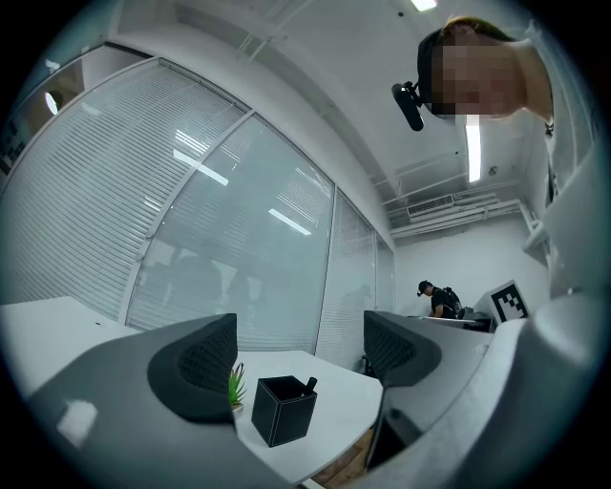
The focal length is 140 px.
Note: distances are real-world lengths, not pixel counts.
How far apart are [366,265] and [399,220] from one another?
225.4cm

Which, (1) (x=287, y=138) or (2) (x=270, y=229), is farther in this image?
(1) (x=287, y=138)

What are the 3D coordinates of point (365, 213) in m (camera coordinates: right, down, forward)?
(0.868, -0.446, 1.967)

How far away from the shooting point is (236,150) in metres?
0.75

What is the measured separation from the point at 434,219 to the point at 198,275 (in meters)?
3.54

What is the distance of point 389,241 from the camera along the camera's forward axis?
107.40 inches

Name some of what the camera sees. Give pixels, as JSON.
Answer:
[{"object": "pen", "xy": [308, 385]}]

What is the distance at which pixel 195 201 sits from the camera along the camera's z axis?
1.860 ft

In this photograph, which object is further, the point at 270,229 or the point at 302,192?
the point at 302,192

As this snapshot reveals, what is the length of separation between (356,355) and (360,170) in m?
2.72

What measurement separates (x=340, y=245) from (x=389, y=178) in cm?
194.9

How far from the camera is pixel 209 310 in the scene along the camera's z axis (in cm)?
53.6

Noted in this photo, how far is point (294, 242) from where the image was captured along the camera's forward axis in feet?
3.13

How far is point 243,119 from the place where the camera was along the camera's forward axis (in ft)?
2.65

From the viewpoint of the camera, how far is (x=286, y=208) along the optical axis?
96.0 centimetres

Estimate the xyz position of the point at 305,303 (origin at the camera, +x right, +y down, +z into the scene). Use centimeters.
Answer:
(-0.1, 39.4, 91.6)

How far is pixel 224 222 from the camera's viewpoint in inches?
25.95

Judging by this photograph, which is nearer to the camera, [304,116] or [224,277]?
[224,277]
